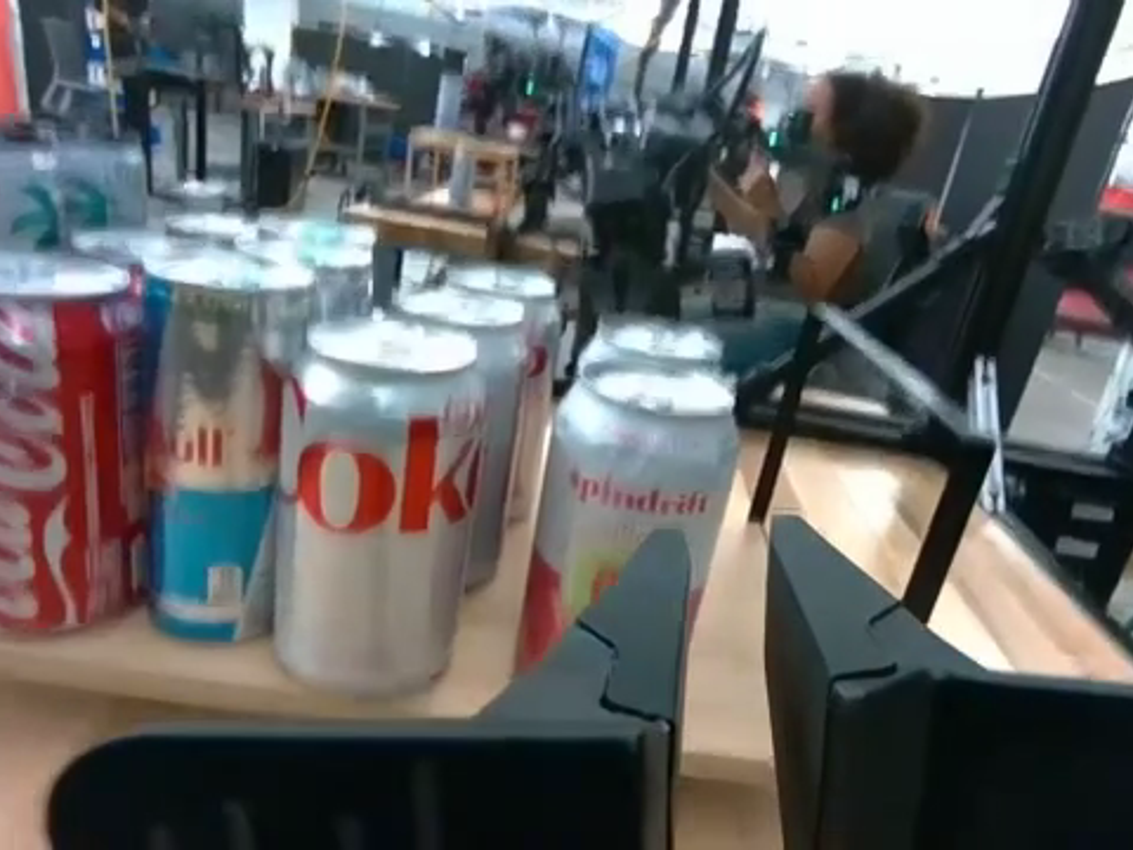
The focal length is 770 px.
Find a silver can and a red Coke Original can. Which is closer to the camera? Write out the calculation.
Silver can: pixel (489, 317), depth: about 31.1 cm
Red Coke Original can: pixel (29, 317), depth: about 23.0 cm
Depths: 23.0 < 31.1
Closer to the camera: red Coke Original can
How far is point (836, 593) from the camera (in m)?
0.08
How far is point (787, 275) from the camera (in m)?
2.10
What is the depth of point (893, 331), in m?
0.77
